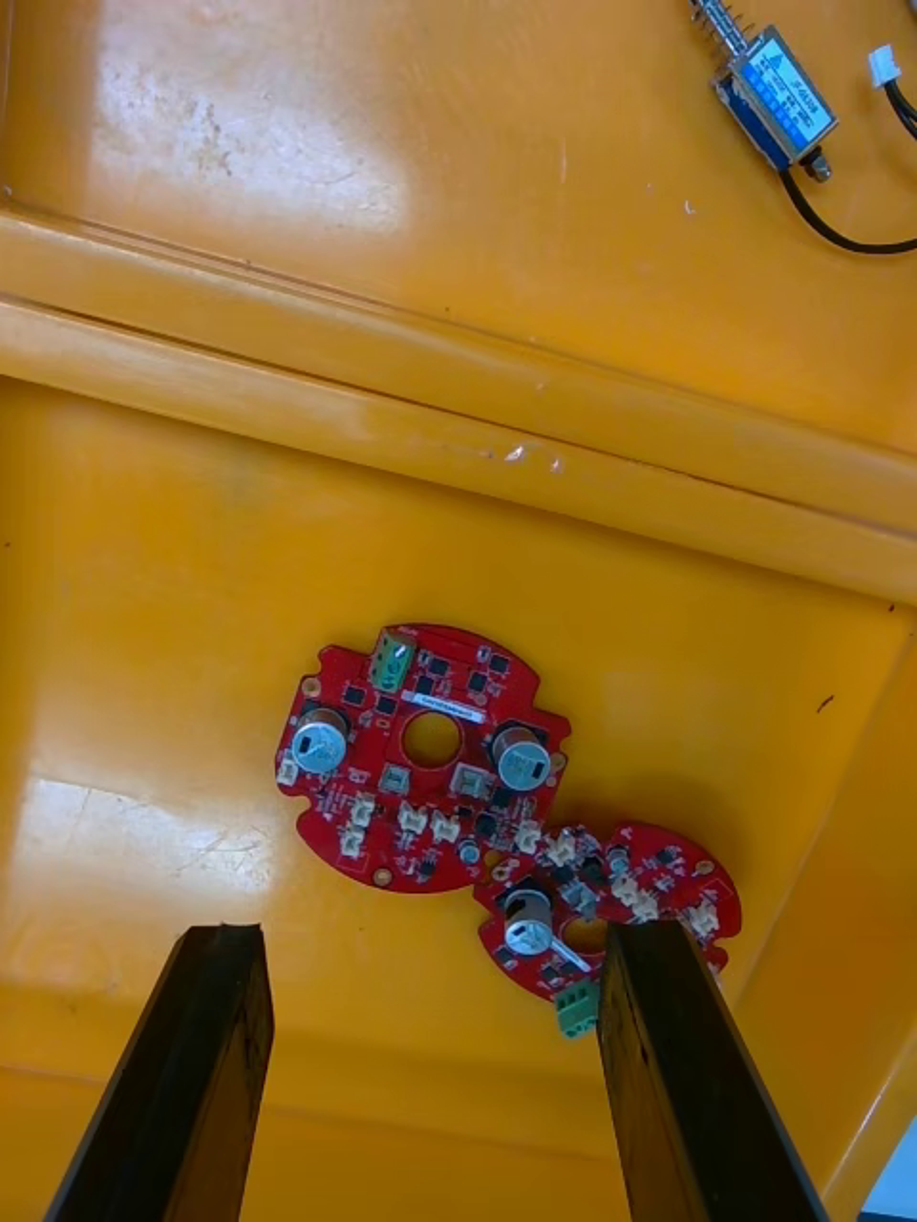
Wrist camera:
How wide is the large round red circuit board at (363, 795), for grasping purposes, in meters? around 0.092 meters
